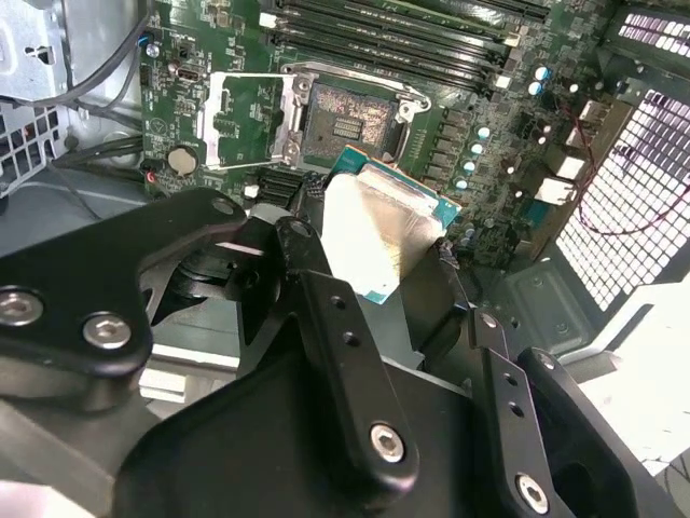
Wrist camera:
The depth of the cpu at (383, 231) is 0.145 m.
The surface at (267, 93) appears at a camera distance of 0.288 m.
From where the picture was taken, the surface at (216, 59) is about 0.277 m away.
